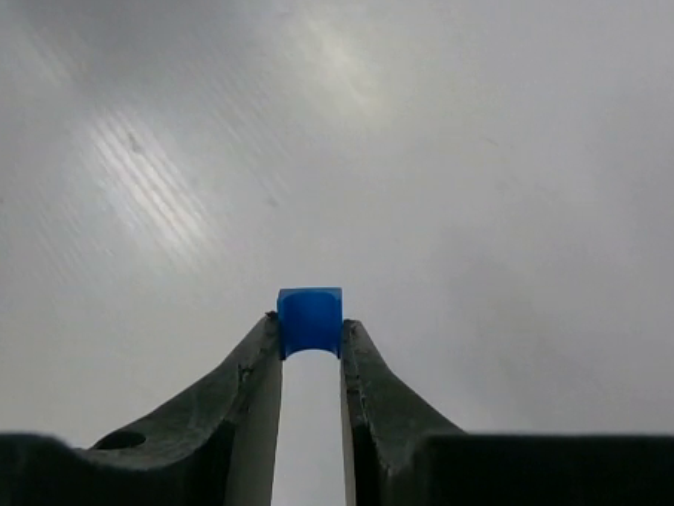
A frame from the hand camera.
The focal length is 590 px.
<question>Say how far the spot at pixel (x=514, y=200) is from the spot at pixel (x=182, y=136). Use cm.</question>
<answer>17.3 centimetres.</answer>
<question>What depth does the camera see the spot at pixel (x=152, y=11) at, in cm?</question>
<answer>29.8 centimetres.</answer>
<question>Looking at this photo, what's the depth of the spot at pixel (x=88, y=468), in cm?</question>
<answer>3.3 centimetres.</answer>
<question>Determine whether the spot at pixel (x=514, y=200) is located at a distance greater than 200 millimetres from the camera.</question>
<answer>Yep.</answer>
